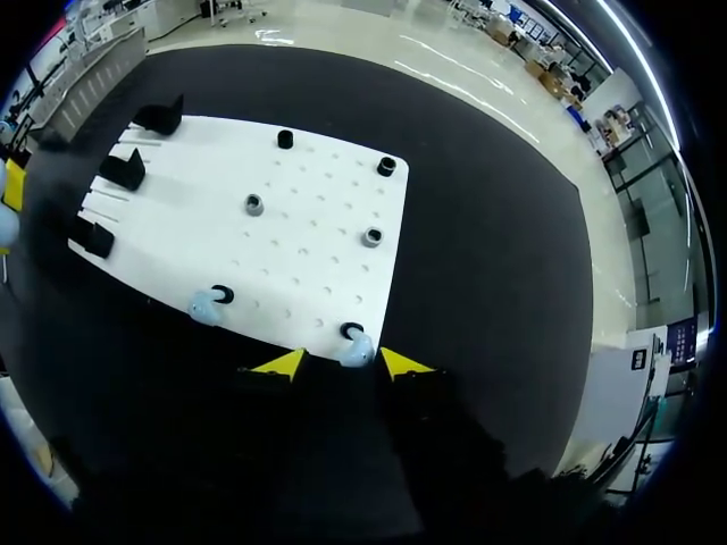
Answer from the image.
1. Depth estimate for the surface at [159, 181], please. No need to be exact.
Roughly 138mm from the viewpoint.
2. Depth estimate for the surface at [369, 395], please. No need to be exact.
Roughly 140mm from the viewpoint.
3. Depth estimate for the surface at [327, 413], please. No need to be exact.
Roughly 132mm from the viewpoint.
